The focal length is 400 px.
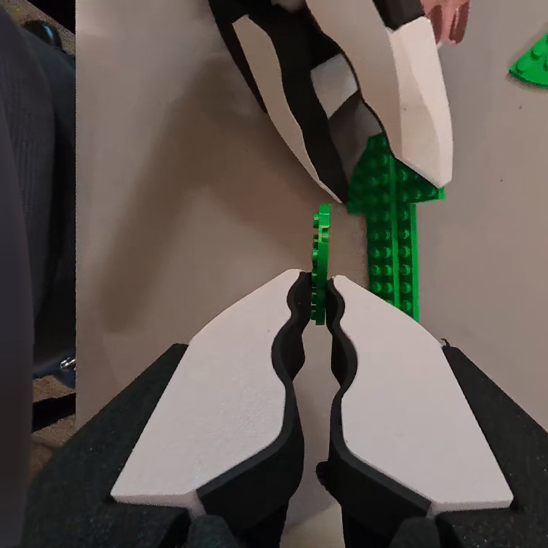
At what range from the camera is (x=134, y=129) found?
290mm

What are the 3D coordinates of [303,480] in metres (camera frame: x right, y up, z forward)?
(0.018, -0.118, 0.219)

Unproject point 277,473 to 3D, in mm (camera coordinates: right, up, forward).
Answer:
(1, -35, 67)

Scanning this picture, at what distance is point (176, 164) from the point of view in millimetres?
273

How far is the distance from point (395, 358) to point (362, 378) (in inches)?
0.41

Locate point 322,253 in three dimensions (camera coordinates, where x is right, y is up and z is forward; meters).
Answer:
(0.016, 0.005, 0.125)

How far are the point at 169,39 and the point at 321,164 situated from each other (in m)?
0.15

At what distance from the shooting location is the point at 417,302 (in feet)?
0.60

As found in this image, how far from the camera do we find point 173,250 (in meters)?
0.27

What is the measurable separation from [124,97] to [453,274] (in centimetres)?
24.4

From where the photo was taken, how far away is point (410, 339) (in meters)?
0.09

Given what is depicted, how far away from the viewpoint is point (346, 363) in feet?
0.30

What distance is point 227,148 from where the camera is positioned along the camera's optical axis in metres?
0.26

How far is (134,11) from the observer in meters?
0.29

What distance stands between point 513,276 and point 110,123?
0.895 feet

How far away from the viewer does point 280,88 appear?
0.617ft
